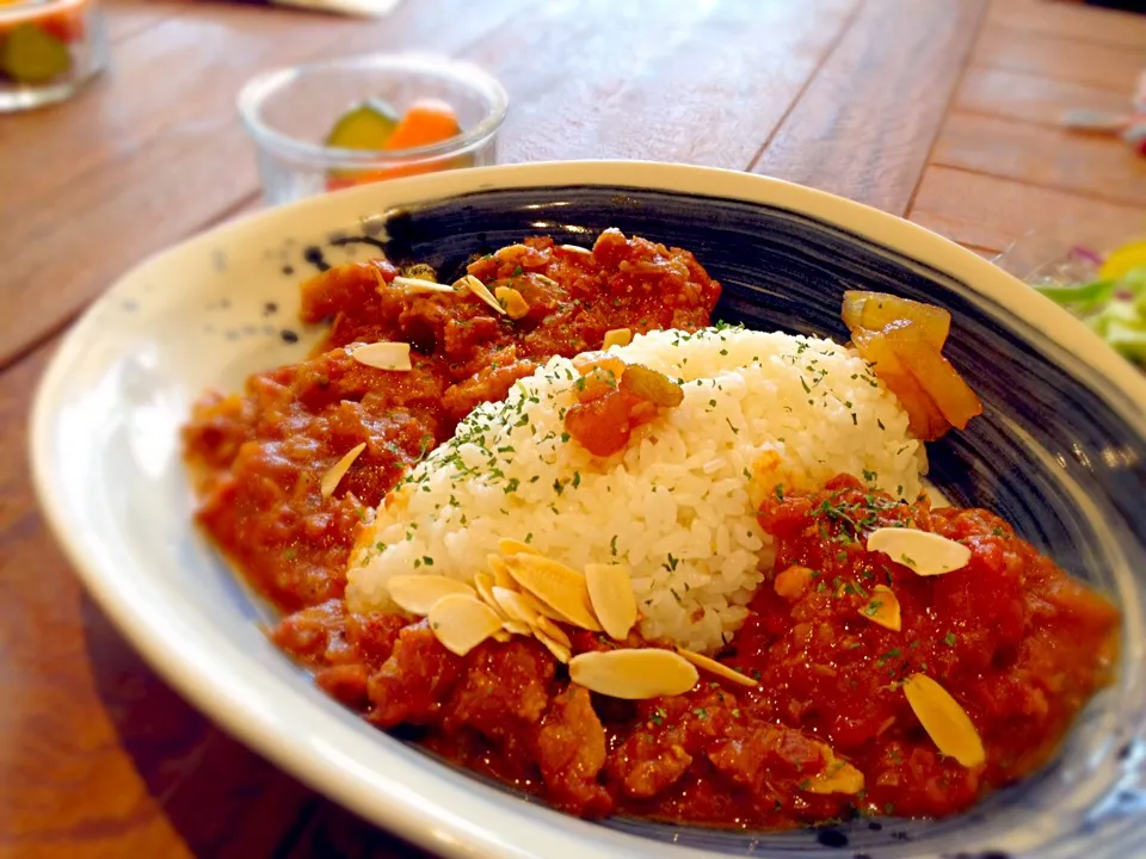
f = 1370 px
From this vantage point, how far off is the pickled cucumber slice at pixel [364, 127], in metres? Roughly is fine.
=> 0.37 m.
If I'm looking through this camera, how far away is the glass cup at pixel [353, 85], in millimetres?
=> 386 mm.
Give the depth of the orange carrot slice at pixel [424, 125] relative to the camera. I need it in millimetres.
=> 357 mm.
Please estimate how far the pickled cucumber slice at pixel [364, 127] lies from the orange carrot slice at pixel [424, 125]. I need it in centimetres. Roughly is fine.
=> 2 cm.
